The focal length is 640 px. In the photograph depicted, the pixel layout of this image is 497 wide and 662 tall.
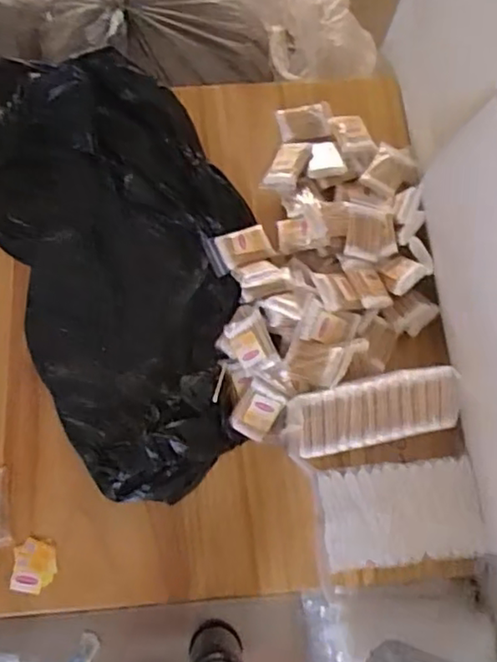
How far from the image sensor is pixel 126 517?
0.854m

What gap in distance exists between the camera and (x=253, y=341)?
859mm

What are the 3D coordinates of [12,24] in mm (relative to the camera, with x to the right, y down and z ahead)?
(-472, -612, 1256)

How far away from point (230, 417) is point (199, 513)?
137 millimetres

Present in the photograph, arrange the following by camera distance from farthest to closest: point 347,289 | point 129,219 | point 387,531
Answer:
1. point 129,219
2. point 347,289
3. point 387,531

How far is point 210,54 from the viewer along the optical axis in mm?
1200

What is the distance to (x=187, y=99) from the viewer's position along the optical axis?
1.074 meters

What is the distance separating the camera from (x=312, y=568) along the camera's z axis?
2.773 ft

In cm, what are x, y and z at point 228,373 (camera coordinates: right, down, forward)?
(-2.8, 5.9, 88.5)

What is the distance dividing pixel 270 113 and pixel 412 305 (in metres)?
0.402

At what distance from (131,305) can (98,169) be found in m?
0.223

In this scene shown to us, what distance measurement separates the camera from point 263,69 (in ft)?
3.952

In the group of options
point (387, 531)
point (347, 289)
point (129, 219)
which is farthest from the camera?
point (129, 219)

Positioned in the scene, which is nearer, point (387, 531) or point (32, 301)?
point (387, 531)

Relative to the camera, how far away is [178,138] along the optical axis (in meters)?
0.979

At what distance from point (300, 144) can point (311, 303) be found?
0.279m

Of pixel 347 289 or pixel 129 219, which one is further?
pixel 129 219

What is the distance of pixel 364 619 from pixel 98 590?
0.344m

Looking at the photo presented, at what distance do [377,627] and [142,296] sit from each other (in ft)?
1.806

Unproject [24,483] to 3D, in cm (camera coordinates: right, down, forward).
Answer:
(-30.4, 20.7, 85.7)

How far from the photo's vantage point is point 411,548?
0.763 m

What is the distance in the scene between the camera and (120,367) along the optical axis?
90.7cm
